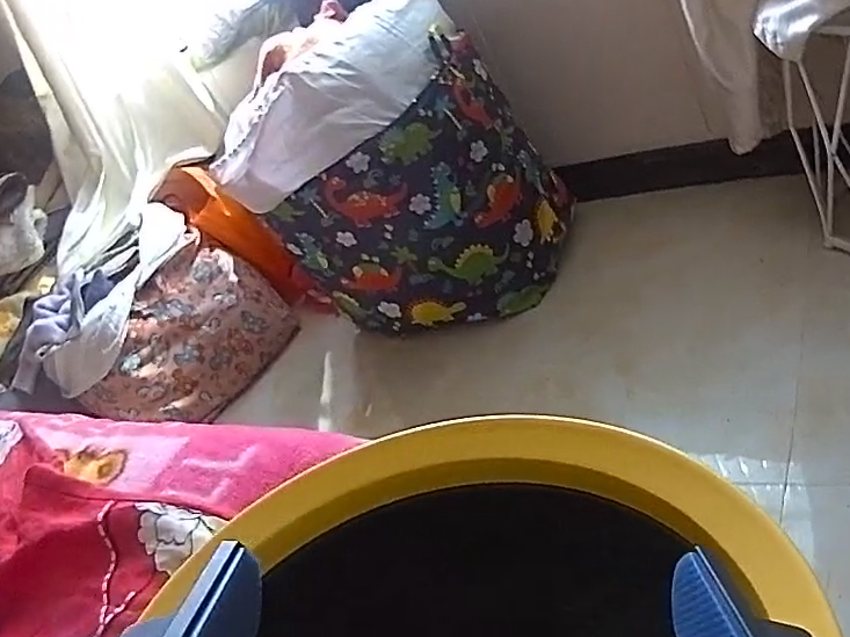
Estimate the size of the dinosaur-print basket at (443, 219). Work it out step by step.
Real span ≈ 49.7 cm
Edge pixels: (348, 315), (522, 132)
Span in the image = √((522 − 348)² + (315 − 132)²) = 253 px
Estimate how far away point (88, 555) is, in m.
0.379
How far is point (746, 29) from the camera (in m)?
0.968
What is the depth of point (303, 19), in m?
1.375
